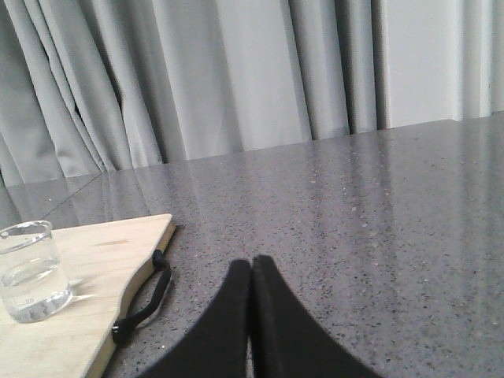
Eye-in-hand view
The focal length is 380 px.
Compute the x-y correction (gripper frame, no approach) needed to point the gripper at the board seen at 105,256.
Left by 13.7 cm; down by 12.3 cm

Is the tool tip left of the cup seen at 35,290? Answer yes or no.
No

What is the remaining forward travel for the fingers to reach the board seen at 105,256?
21.9 cm

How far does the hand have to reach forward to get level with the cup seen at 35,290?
13.8 cm

